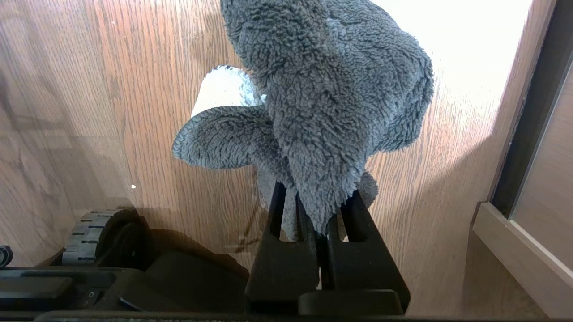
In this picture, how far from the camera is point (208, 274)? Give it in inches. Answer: approximately 19.6 in
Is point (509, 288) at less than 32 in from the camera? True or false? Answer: true
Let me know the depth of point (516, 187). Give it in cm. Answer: approximately 43.3 cm
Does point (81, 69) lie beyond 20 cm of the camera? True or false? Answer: true
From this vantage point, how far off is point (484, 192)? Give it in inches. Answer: approximately 19.4 in
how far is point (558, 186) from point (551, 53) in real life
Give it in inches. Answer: approximately 6.9 in
